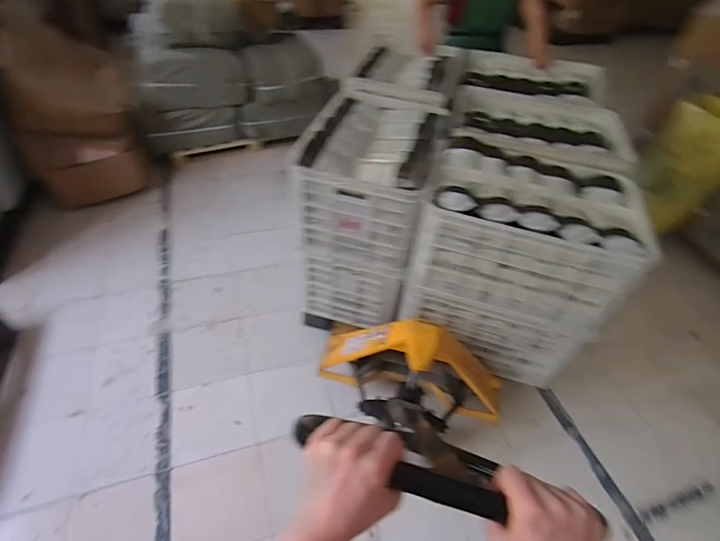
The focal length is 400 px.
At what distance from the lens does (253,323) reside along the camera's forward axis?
1.92 meters

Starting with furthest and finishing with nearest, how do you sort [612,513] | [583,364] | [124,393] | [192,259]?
[192,259]
[583,364]
[124,393]
[612,513]

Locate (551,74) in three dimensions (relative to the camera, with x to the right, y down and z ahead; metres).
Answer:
(0.860, -0.877, 1.797)

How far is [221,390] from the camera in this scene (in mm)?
1593

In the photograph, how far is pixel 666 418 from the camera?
1.58 metres

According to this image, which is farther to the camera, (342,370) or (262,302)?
(262,302)

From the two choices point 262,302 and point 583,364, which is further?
point 262,302

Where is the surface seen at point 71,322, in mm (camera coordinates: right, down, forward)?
(-1212, 217, 1682)

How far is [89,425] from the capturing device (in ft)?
4.91

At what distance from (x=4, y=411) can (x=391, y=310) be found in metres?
1.50

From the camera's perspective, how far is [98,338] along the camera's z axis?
5.530 feet

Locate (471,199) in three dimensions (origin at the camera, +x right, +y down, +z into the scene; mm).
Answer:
(301, -192, 1081)

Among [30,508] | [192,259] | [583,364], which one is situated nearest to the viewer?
[30,508]

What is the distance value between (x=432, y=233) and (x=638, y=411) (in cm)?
126.5

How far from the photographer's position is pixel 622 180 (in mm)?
1268

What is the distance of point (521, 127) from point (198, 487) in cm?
173.2

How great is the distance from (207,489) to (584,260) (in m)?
1.39

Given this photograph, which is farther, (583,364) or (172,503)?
(583,364)

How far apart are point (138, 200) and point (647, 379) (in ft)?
9.54

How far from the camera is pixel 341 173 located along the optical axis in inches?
47.03

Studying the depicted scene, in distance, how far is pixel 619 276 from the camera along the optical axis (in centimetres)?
106.7

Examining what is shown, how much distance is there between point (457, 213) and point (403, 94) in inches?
28.97

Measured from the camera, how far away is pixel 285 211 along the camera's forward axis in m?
2.10
